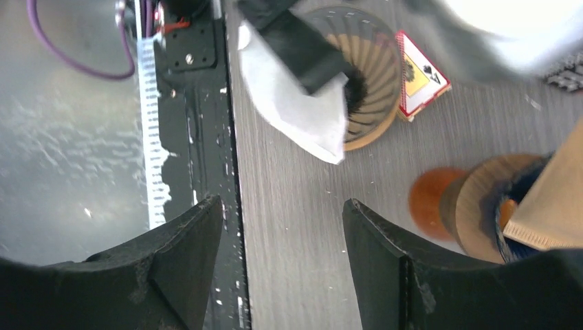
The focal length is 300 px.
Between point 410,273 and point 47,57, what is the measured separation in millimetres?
575

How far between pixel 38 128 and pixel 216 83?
11.10 inches

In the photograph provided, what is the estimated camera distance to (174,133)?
411 millimetres

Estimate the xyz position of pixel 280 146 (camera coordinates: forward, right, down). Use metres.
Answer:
(0.396, -0.010, -0.030)

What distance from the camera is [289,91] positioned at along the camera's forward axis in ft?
0.69

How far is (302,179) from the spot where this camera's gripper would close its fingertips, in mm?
241

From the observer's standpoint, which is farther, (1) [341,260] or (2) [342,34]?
(1) [341,260]

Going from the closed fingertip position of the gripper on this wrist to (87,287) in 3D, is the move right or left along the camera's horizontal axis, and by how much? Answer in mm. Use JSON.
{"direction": "left", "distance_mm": 31}

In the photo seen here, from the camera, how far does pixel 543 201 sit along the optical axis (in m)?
0.19

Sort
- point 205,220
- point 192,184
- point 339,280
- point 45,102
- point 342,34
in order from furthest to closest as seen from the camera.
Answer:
point 45,102
point 192,184
point 339,280
point 342,34
point 205,220

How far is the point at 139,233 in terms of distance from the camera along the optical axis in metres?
0.41

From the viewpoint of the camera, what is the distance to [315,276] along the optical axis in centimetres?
38.2

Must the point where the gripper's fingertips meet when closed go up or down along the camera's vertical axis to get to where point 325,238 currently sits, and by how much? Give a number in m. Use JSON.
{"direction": "down", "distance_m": 0.072}

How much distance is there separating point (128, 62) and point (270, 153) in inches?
9.73

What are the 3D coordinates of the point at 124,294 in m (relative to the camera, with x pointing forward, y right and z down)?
(0.061, -0.034, 0.026)

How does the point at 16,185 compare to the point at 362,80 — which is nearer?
the point at 362,80

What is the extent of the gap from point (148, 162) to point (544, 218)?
0.43 metres

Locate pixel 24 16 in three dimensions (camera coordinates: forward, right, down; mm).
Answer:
(452, -403, -234)

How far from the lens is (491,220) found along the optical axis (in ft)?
0.74

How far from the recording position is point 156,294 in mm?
76

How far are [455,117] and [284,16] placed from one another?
302mm

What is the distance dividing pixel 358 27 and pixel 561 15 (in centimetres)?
18.8

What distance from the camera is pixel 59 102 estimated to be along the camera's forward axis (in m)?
0.44

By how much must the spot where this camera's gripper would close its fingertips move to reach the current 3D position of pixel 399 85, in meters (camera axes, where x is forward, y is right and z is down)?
(0.072, 0.086, -0.080)

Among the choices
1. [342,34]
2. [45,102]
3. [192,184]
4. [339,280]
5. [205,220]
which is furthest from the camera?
[45,102]

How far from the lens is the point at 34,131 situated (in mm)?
440

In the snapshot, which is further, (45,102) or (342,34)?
(45,102)
